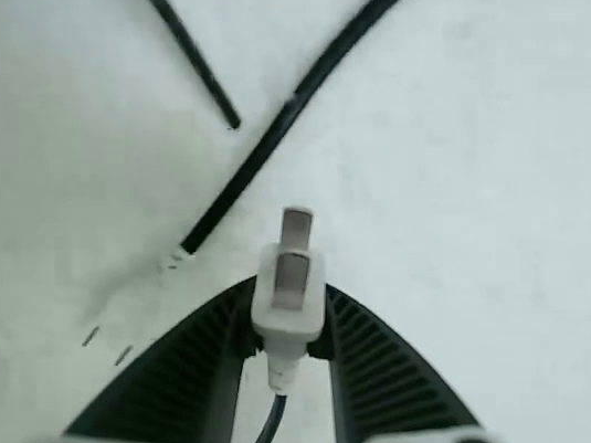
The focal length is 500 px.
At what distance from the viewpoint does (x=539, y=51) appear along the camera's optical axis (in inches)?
5.37

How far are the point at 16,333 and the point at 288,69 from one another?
141 mm

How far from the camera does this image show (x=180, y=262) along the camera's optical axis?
171 mm

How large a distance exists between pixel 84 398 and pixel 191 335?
0.117 metres

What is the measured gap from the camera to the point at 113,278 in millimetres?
175

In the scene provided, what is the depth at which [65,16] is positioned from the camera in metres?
0.141

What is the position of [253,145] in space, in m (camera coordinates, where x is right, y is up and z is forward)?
(-0.013, 0.023, 0.152)

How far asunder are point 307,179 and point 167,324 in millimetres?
76

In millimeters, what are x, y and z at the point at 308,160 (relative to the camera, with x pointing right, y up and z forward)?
(4, 19, 153)

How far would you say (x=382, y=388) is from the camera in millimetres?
97

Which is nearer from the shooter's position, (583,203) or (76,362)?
(583,203)

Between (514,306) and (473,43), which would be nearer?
(473,43)

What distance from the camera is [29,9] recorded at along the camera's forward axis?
0.462 ft

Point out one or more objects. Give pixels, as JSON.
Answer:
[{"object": "white two-prong plug", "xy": [296, 265]}]

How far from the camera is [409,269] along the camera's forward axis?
0.166 m

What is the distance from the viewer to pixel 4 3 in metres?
0.141

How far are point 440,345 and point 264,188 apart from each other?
8.4cm
